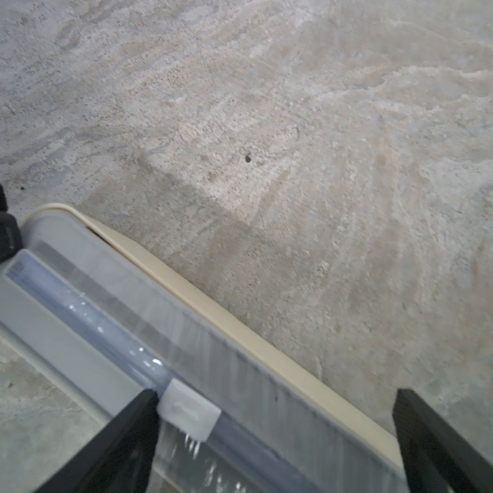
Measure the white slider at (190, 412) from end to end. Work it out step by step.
Physical span ≈ 2.1 cm
Endpoints: (163, 394), (213, 428)
Apparent span = √((213 − 163)² + (428 − 394)²) = 60 px
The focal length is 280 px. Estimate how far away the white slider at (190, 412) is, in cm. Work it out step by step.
Depth = focal length × physical span / apparent span = 280 × 2.1 / 60 = 9.8 cm
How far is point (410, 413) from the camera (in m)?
0.084
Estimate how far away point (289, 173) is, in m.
0.186
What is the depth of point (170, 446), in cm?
9.9
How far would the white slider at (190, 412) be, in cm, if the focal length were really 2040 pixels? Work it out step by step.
Depth = focal length × physical span / apparent span = 2040 × 2.1 / 60 = 71.4 cm
